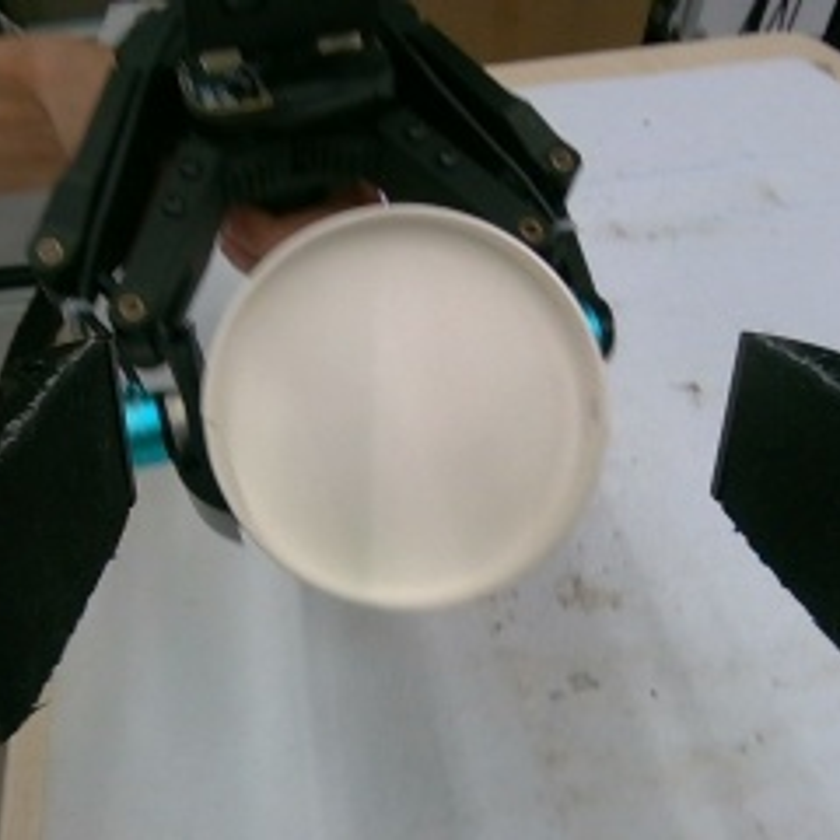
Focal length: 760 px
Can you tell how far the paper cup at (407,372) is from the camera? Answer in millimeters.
~104 millimeters

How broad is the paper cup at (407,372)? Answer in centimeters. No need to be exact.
~5 centimeters

